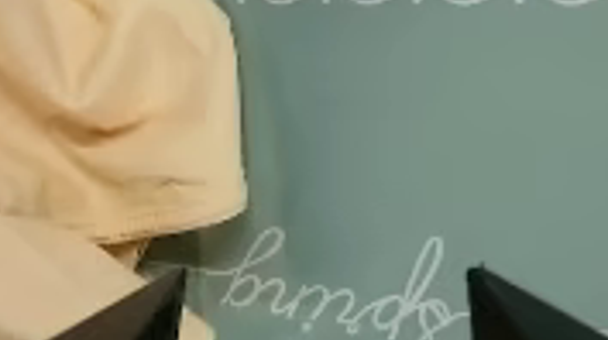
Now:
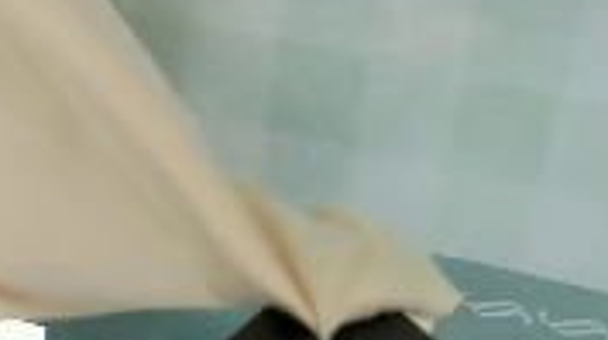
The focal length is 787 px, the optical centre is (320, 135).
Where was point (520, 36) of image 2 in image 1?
out of view
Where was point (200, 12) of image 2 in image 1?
out of view
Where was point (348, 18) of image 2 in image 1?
out of view
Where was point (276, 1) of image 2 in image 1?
out of view
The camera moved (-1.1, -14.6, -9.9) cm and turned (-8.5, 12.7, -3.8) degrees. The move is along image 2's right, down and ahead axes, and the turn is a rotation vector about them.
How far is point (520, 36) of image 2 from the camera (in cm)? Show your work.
Match in image 1: out of view, so can't triangulate
Depth ≈ 32.0 cm
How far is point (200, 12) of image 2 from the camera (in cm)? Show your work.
Match in image 1: out of view, so can't triangulate
Depth ≈ 34.5 cm
